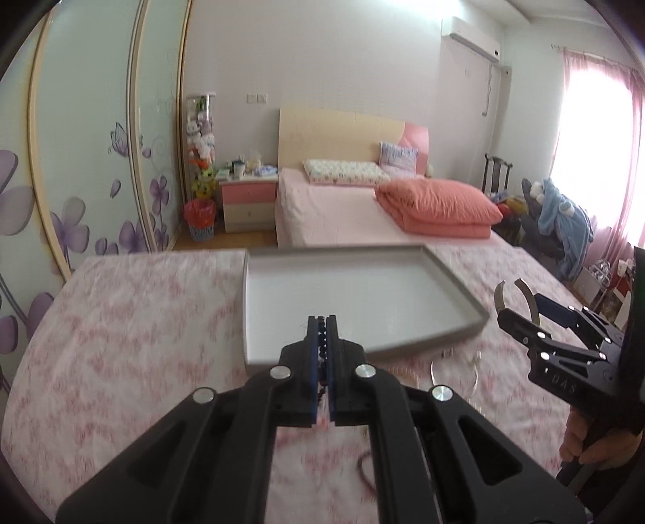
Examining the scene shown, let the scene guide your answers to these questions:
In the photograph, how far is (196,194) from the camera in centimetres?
184.1

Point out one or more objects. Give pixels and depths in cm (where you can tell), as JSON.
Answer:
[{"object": "tray", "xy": [464, 331], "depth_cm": 27.4}, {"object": "dark red bead strand", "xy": [365, 480]}, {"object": "black bead bracelet", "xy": [321, 343]}]

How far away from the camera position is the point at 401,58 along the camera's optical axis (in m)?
1.66

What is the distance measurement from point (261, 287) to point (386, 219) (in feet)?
3.83

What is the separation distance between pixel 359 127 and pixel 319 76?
593mm

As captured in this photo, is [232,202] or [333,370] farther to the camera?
[232,202]

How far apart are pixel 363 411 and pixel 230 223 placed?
2.03 m

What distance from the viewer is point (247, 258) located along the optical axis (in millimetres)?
366

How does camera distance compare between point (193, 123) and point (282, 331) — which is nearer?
point (282, 331)

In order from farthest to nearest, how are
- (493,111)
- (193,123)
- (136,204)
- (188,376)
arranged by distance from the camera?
(493,111) > (193,123) > (136,204) > (188,376)

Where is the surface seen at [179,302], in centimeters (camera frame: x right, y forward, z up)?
(-19.9, 30.5, -5.6)

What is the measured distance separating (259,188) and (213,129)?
0.72m

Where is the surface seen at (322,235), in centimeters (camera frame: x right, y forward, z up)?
(0.3, 114.2, 12.7)

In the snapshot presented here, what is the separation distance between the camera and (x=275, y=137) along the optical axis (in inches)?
75.69

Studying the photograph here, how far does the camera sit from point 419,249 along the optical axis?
446mm

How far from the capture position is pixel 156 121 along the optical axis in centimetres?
119.0

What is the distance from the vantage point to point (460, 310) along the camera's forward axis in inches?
13.34

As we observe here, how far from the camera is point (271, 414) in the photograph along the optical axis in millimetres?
56
